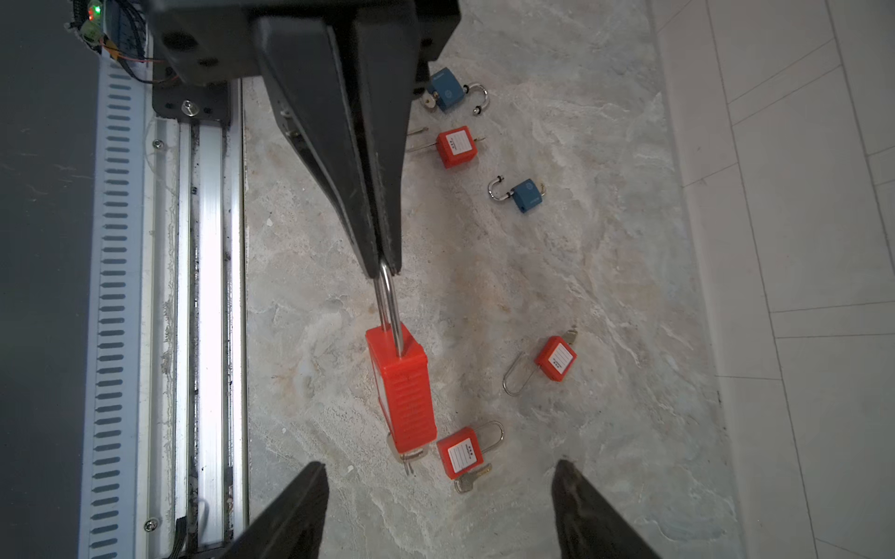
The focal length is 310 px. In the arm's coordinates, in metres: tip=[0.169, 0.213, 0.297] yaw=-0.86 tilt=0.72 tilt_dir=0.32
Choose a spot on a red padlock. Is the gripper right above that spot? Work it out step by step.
Red padlock: at (402, 387)
Spot straight below the gripper: (392, 444)
Offset right in the picture ≈ 0.002 m
Offset up in the picture ≈ 0.024 m
Picture right, in the arm's axes = (cos(yaw), sin(yaw)) = (cos(-0.86), sin(-0.86)) = (0.652, -0.758)
Picture up, in the arm's axes = (-sin(yaw), cos(yaw)) = (0.758, 0.652)
Move = offset right × picture right + offset up × picture up = 0.002 × (0.652, -0.758) + 0.024 × (0.758, 0.652) = (0.019, 0.014) m
Target = tip + move = (0.169, 0.213) + (0.019, 0.014) = (0.188, 0.227) m
Length of the move = √(0.019² + 0.014²) = 0.024 m
Lined up (within 0.02 m)? 0.024 ≥ 0.02, so no
